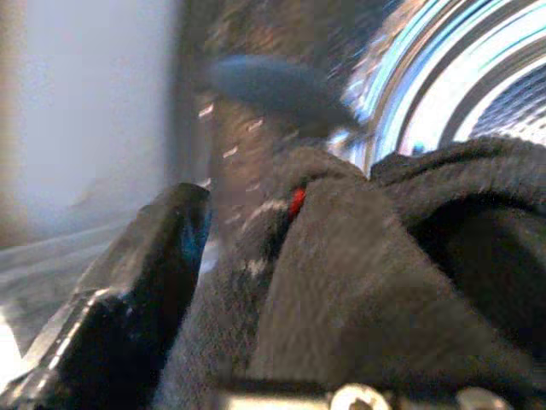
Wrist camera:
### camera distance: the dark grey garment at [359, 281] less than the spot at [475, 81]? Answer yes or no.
yes

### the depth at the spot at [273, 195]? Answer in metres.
0.077 m

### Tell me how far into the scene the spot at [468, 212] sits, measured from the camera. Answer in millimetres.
69 mm

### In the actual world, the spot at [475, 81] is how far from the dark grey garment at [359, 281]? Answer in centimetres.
48.3 cm

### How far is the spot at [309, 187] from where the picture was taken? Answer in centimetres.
7.6 cm

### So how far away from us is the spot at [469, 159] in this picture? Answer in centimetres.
6.9 cm

